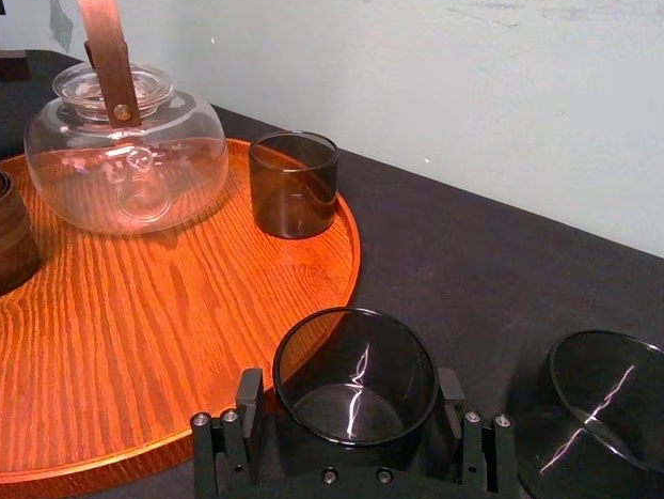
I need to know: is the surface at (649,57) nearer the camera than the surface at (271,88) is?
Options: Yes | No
Yes
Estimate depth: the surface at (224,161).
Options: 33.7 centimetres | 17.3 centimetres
33.7 centimetres
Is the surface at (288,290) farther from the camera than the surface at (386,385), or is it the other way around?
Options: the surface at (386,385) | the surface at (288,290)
the surface at (288,290)
